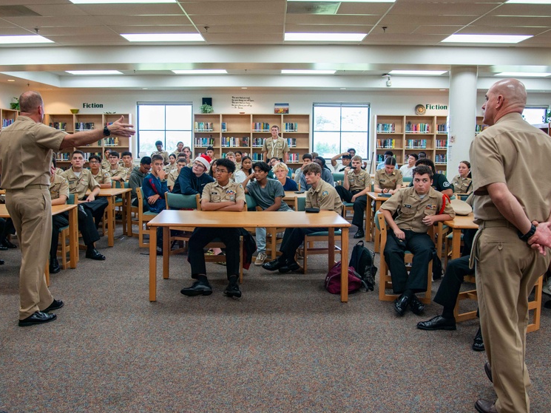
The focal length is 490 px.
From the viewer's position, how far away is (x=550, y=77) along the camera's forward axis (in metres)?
11.9

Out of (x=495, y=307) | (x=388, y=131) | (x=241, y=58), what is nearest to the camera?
(x=495, y=307)

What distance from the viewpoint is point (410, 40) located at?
795 centimetres

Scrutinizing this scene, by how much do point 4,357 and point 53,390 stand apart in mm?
604

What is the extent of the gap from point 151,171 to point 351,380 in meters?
4.95

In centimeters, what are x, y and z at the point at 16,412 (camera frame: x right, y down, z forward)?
(-121, 96, 225)

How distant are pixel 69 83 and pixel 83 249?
26.3 feet

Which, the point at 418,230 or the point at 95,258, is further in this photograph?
the point at 95,258

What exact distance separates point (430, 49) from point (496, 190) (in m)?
7.19

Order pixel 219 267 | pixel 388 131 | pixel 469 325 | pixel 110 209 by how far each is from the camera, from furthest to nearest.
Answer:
pixel 388 131 > pixel 110 209 > pixel 219 267 > pixel 469 325

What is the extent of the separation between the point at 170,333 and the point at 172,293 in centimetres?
93

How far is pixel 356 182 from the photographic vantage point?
7768 mm

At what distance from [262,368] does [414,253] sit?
1.69 m

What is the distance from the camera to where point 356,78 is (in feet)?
39.7

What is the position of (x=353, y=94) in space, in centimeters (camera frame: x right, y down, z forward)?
(213, -305, 1325)

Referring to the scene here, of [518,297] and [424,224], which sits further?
[424,224]

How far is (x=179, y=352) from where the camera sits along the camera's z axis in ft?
9.71

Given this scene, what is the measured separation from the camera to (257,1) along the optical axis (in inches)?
231

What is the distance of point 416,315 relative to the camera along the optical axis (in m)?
3.70

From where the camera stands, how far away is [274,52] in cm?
849

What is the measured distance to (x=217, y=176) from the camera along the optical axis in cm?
486

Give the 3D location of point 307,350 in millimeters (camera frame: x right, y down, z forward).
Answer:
(196, 893, 3029)

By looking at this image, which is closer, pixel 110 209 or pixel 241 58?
pixel 110 209
